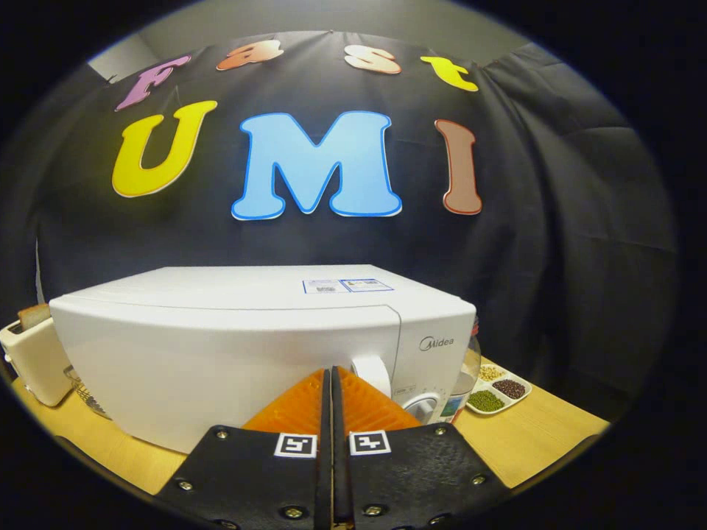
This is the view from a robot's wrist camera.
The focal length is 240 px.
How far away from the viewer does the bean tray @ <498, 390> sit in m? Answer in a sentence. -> The camera's distance to the bean tray @ <498, 390> comes out to 0.322 m.
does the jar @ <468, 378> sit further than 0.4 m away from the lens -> no
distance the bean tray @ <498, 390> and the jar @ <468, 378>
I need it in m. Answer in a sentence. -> The 3D distance between the bean tray @ <498, 390> and the jar @ <468, 378> comes to 0.207 m.
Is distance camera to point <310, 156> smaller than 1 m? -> yes
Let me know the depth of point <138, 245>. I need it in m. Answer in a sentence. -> In this image, the depth of point <138, 245> is roughly 0.393 m.
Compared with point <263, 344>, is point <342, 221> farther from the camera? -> yes
